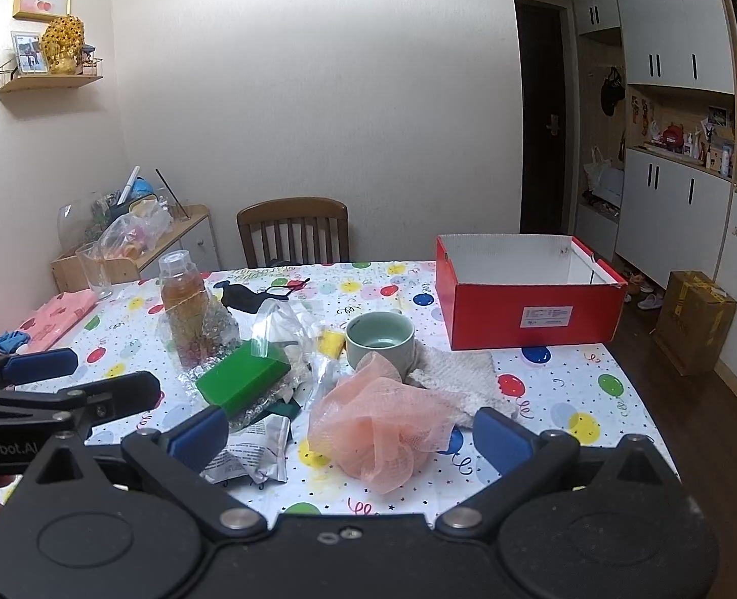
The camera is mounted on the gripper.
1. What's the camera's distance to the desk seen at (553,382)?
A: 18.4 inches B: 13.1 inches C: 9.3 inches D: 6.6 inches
A: 18.4 inches
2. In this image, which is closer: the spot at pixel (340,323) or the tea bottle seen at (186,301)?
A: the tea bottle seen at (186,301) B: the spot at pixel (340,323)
A: the tea bottle seen at (186,301)
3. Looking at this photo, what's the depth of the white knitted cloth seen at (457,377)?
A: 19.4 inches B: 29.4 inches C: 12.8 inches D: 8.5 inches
A: 19.4 inches
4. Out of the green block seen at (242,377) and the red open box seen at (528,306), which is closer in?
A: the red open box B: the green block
B: the green block
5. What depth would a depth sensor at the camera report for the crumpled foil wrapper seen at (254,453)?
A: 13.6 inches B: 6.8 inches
A: 13.6 inches
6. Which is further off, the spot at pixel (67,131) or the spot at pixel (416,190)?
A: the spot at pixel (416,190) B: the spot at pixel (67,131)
A: the spot at pixel (416,190)
